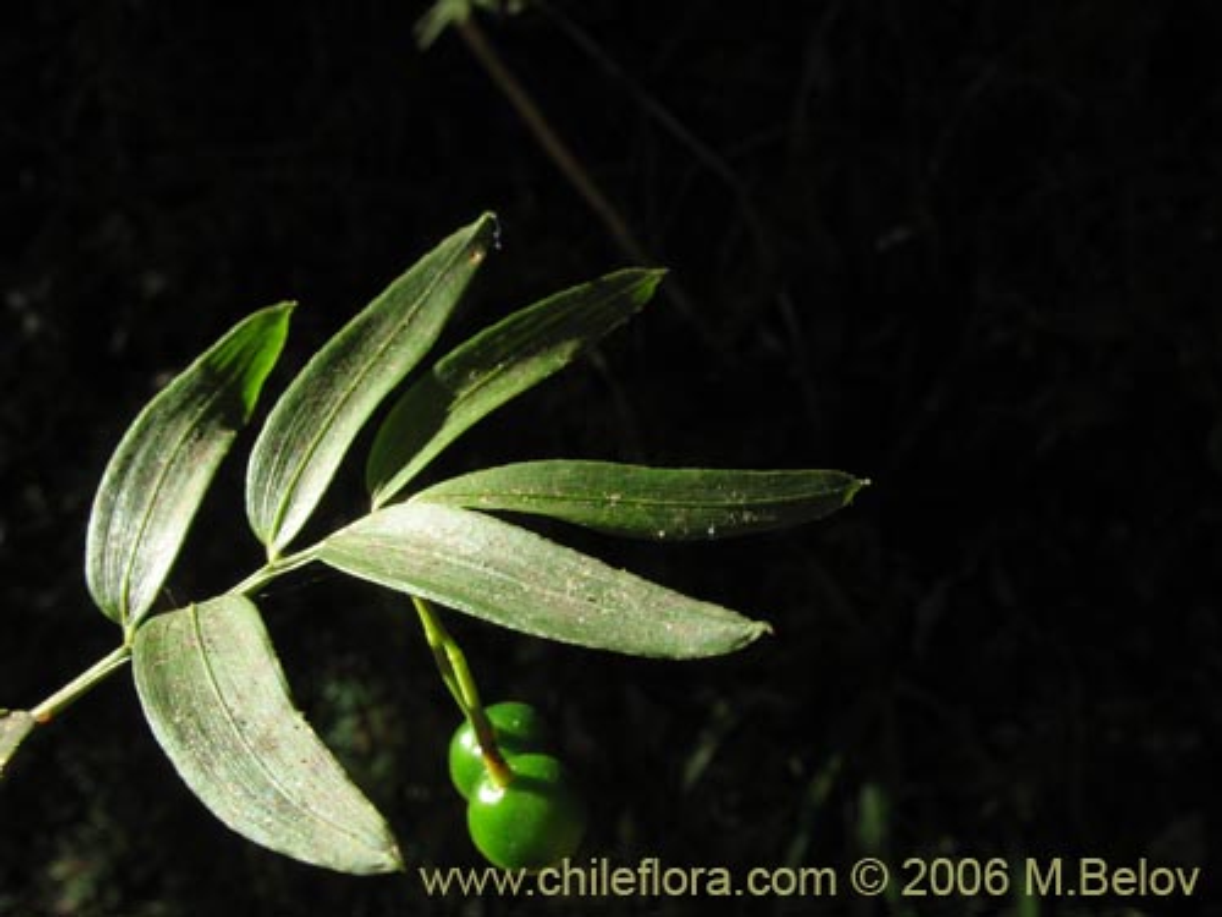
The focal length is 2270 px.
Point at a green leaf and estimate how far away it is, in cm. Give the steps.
Pixel: (651, 495)
Edges: (416, 495), (851, 500)
Span in the image = sqrt((851 - 416)^2 + (500 - 495)^2) = 435 px
Physical span ≈ 3.3 cm
Distance = focal length * physical span / span in the image = 2270 * 3.3 / 435 = 17.2 cm
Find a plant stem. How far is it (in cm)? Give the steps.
Pixel: (463, 690)
Edges: (419, 597), (507, 783)
Span in the image = sqrt((507 - 419)^2 + (783 - 597)^2) = 206 px
Physical span ≈ 1.7 cm
Distance = focal length * physical span / span in the image = 2270 * 1.7 / 206 = 18.7 cm
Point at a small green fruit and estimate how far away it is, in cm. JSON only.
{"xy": [526, 815], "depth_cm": 18.7}
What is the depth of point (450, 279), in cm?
18.7
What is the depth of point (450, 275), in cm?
18.7
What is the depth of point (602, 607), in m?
0.17
